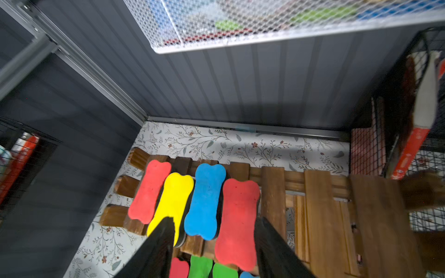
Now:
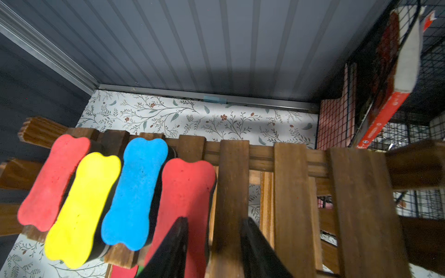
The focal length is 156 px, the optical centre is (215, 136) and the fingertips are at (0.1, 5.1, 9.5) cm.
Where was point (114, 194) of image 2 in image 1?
[191, 201]
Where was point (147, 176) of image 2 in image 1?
[213, 190]
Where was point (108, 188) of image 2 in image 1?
[186, 197]
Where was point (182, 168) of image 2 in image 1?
[236, 185]
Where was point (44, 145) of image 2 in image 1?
[138, 166]
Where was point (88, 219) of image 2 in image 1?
[174, 217]
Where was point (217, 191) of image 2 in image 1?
[261, 203]
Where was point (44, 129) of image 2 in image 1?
[139, 156]
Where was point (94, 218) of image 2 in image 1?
[178, 217]
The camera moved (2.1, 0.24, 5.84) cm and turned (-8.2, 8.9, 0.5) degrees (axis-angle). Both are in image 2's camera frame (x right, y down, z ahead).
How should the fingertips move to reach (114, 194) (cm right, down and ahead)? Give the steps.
Same point in image 1: (191, 201)
Lens distortion: small
With the camera's turn undone = (191, 201) rotated by (8.2, -8.9, -0.5) degrees = (168, 178)
Shift in x = 168 - 114 = 54 px
Pixels from centre = 168 - 215 = -47 px
Depth = (focal length · move right - pixels from centre · move ahead) / shift = (156 · 2.1 - (-47) · 5.84) / 54 = (327.6 - (-274.48)) / 54 = 602.08 / 54 = 11.1 cm
Right of the camera ≈ -7.2 cm
Down from the camera ≈ 3.9 cm
From the fingertips = (right, down, depth) - fingertips = (-7.2, 3.9, 11.1) - (0.1, 5.1, 9.5) = (-7.3, -1.2, 1.6) cm
Between the fingers? no
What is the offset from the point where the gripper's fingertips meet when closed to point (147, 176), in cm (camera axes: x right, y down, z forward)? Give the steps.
Same point in image 1: (213, 190)
Lens distortion: small
With the camera's turn undone = (213, 190) rotated by (8.2, -8.9, -0.5) degrees = (189, 167)
Shift in x = 189 - 147 = 42 px
Pixels from centre = 189 - 215 = -26 px
Depth = (focal length · move right - pixels from centre · move ahead) / shift = (156 · 2.1 - (-26) · 5.84) / 42 = (327.6 - (-151.84)) / 42 = 479.44 / 42 = 11.4 cm
Right of the camera ≈ -4.9 cm
Down from the camera ≈ 2.7 cm
From the fingertips = (right, down, depth) - fingertips = (-4.9, 2.7, 11.4) - (0.1, 5.1, 9.5) = (-5.0, -2.4, 1.9) cm
Between the fingers? no
